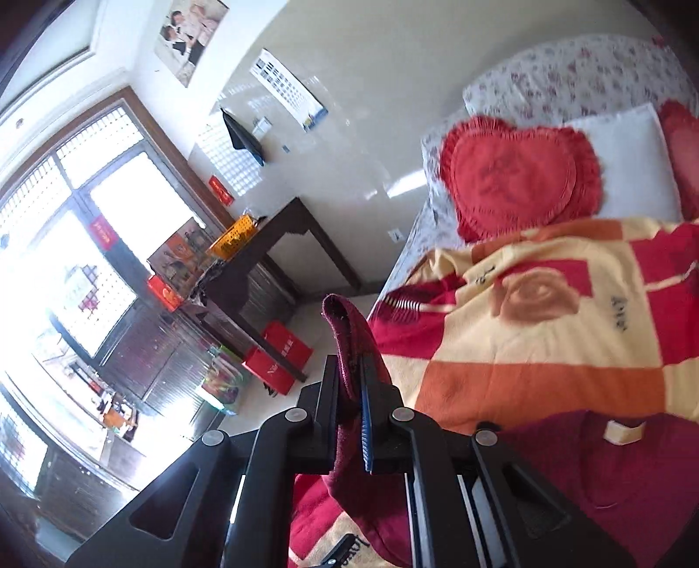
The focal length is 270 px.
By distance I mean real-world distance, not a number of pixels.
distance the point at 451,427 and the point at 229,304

Roughly 121.1 centimetres

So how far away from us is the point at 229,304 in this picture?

Roughly 125.0 centimetres

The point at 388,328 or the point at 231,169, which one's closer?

The point at 388,328

